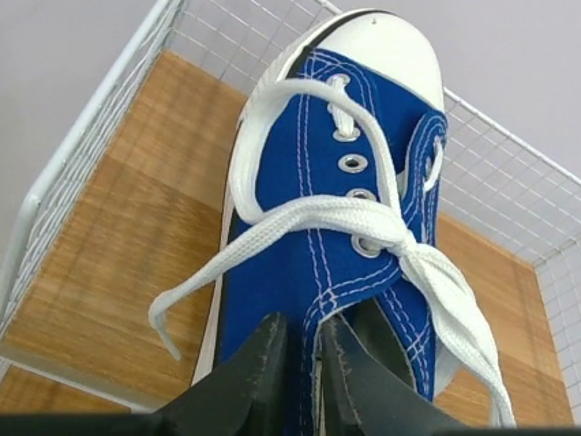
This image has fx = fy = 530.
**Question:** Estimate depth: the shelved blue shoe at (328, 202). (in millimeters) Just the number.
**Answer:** 150

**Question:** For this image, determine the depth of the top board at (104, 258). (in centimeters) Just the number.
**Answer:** 19.6

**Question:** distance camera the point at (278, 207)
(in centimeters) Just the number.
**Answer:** 15.2

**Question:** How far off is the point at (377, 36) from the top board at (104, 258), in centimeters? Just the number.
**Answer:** 13.5

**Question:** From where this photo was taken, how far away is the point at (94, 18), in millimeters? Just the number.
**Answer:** 385

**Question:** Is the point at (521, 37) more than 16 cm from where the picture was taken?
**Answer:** yes

